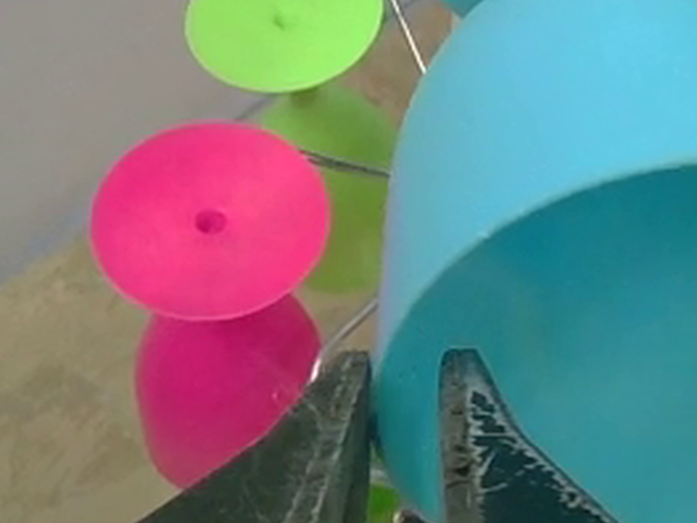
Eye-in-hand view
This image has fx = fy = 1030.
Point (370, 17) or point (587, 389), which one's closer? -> point (587, 389)
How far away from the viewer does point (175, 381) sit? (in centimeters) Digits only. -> 40.5
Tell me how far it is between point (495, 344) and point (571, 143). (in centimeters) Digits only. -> 6.3
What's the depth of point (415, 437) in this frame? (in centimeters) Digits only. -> 14.0
